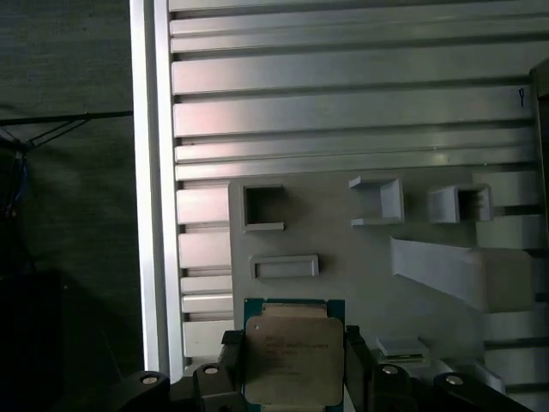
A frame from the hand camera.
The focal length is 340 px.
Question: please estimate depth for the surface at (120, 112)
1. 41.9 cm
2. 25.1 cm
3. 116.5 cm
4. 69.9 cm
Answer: 3.

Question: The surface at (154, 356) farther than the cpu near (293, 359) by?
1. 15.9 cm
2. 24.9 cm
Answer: 1.

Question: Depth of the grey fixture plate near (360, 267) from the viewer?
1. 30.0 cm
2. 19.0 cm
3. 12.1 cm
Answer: 1.

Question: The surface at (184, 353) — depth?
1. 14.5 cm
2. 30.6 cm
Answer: 2.

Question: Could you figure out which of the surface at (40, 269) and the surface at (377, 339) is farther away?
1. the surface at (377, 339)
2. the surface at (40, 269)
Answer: 2.

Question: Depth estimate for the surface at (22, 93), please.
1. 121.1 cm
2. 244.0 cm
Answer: 1.

